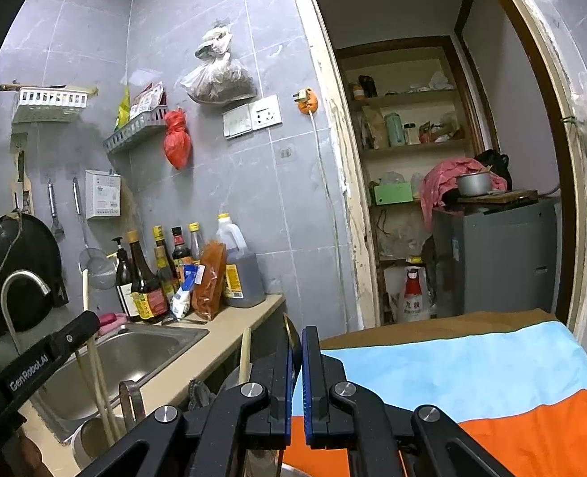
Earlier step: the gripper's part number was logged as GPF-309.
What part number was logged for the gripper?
GPF-309
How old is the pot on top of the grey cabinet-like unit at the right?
I can't tell the pot's age from the photo.
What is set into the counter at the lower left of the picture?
It is a metal sink.
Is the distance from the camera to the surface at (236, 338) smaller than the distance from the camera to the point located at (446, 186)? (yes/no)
Yes.
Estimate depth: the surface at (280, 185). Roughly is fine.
72 centimetres.
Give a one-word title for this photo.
Kitchen
